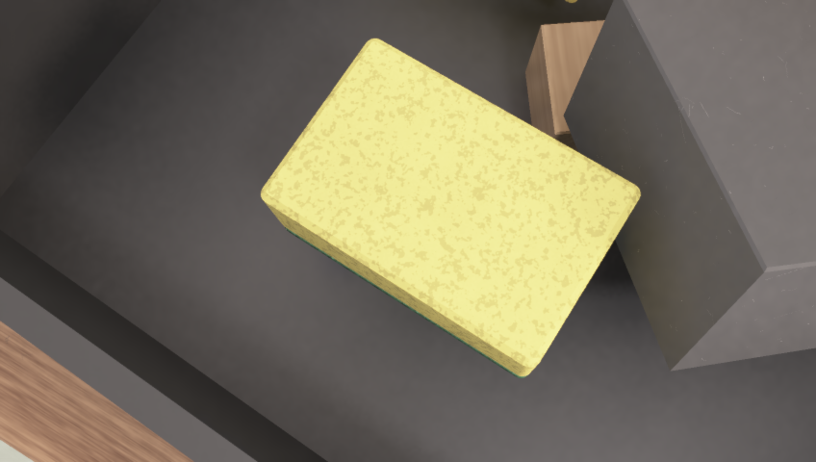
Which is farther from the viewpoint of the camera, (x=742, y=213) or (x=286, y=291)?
(x=286, y=291)

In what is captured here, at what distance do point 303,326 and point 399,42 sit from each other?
12.9cm

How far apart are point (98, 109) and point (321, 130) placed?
0.156 m

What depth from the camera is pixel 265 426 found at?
0.953ft

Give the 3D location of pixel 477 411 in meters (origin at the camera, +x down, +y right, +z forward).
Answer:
(0.071, 0.027, 0.323)

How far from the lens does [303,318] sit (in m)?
0.331

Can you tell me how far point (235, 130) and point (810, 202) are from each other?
22.7cm

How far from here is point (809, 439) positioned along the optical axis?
321 mm

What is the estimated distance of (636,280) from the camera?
258 millimetres

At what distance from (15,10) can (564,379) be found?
0.798 feet

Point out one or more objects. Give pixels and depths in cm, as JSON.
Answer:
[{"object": "sponge", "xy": [449, 205], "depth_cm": 23.3}]

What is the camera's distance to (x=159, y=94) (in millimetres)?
353

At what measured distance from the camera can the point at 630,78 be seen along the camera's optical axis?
9.79 inches

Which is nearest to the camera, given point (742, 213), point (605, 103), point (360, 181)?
point (742, 213)

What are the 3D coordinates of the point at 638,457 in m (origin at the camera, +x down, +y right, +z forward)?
(0.088, 0.089, 0.319)

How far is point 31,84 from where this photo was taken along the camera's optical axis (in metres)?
0.318

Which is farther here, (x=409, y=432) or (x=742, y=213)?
(x=409, y=432)

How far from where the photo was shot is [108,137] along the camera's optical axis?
13.74 inches
